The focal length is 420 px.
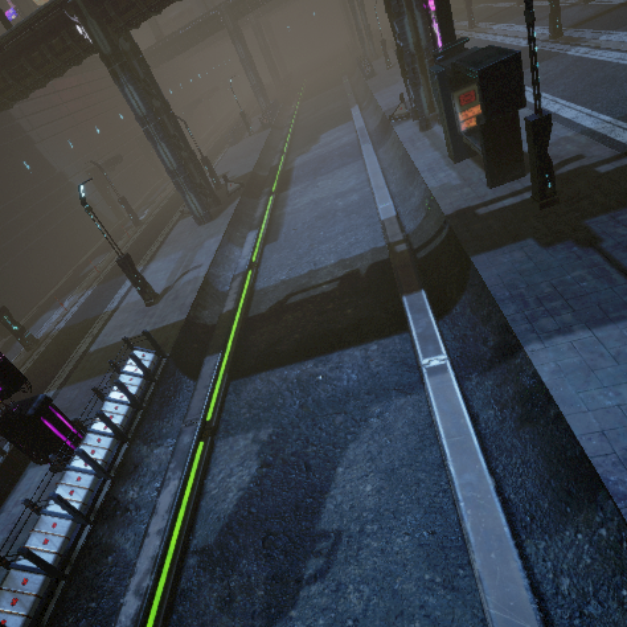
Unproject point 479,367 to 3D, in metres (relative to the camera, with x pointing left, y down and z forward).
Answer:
(-3.77, 1.26, 10.10)

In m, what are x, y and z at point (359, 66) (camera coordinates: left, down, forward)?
(-4.76, -26.95, 48.45)

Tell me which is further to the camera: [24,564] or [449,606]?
[24,564]

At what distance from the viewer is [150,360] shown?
13.8 metres

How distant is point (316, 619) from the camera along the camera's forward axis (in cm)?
713

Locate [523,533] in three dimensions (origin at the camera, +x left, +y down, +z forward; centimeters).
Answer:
(-341, 364, 714)

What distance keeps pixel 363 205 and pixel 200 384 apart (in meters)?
12.6

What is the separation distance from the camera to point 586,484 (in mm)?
6748

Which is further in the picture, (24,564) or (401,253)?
(401,253)

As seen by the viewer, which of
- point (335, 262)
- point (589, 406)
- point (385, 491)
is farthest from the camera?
point (335, 262)

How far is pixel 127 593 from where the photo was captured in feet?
26.0

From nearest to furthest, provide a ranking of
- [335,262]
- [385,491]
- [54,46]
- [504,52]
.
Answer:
[385,491] → [504,52] → [335,262] → [54,46]

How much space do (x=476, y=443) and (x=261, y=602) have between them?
16.4 feet

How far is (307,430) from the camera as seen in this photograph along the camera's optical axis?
10.7m

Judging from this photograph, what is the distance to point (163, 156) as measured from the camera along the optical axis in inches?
920

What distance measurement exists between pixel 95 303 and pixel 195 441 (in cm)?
1468

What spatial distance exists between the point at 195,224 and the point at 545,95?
19217mm

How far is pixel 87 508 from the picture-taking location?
9.46 m

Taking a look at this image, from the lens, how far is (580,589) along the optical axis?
6.17 meters

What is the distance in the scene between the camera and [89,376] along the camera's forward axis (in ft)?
50.5

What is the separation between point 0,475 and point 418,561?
1159 centimetres

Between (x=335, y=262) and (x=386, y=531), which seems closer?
(x=386, y=531)

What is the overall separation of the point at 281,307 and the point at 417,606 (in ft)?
36.2
